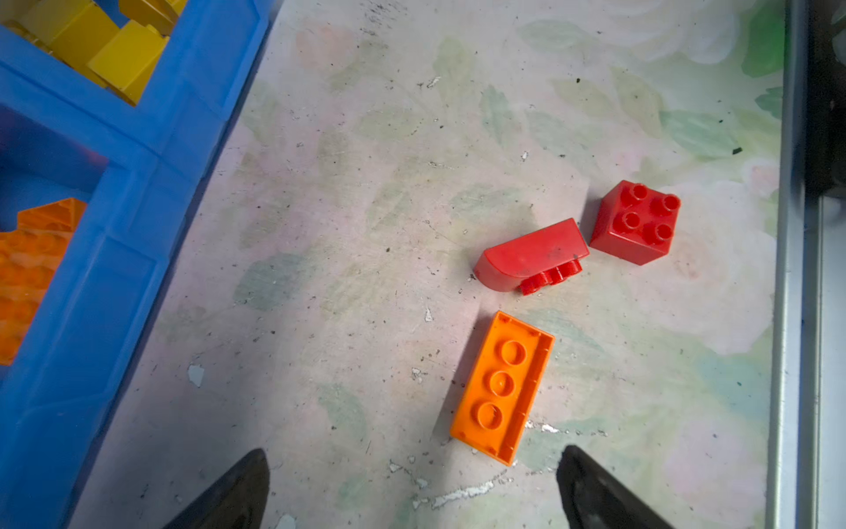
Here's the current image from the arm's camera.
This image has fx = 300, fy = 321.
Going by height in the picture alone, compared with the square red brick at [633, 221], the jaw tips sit lower.
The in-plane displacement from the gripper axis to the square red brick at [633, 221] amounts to 11.5 cm right and 4.5 cm up.
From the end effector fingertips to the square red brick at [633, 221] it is 15.3 cm.
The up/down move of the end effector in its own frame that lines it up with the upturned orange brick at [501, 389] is 2.6 cm down.
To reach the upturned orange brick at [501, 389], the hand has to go right.
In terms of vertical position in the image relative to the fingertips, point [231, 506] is further down.
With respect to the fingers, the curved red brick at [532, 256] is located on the right.
